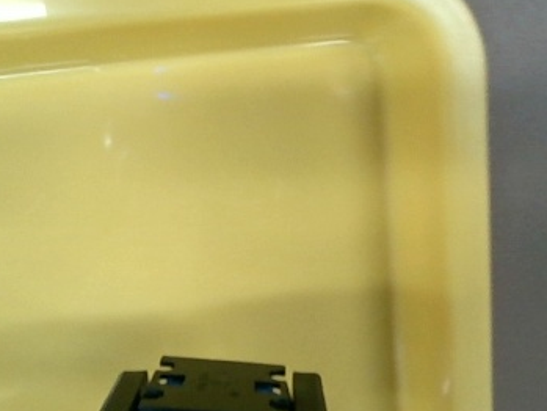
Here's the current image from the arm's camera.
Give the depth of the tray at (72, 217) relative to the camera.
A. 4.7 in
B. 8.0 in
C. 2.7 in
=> B.
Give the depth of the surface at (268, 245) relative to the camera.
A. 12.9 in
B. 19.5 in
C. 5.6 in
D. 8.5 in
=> D.
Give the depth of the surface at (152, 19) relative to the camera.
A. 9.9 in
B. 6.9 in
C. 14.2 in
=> B.
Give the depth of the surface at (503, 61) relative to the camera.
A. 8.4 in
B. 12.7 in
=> A.
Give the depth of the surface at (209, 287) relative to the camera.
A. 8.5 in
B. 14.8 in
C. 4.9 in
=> A.
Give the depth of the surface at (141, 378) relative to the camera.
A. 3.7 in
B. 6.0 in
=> B.
